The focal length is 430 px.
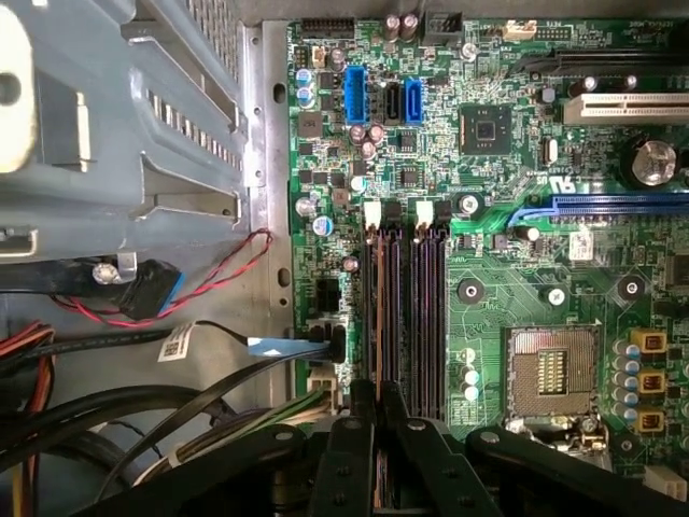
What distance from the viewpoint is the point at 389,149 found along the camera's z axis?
0.19 meters

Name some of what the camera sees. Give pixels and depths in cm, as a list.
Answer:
- green motherboard (505, 248): 19.0 cm

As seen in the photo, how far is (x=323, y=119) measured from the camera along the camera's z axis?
184mm

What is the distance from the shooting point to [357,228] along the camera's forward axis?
188mm

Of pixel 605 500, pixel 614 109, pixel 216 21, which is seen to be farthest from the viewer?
pixel 614 109

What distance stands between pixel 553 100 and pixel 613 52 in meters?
0.03

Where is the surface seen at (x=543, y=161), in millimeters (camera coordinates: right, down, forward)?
(88, -45, 188)

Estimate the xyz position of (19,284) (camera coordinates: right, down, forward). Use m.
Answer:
(-0.084, 0.006, 0.109)

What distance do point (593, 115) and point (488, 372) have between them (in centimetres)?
11.9

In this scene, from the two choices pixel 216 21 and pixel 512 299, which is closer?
pixel 216 21

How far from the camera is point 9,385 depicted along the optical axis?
202mm

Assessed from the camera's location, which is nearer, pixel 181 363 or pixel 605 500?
pixel 605 500

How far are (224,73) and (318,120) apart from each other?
44mm

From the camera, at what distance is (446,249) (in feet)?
0.62

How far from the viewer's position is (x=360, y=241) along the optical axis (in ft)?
0.62

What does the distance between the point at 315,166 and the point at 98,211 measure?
4.84 inches

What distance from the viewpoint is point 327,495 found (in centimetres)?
7.8

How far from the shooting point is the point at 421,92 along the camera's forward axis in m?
0.18
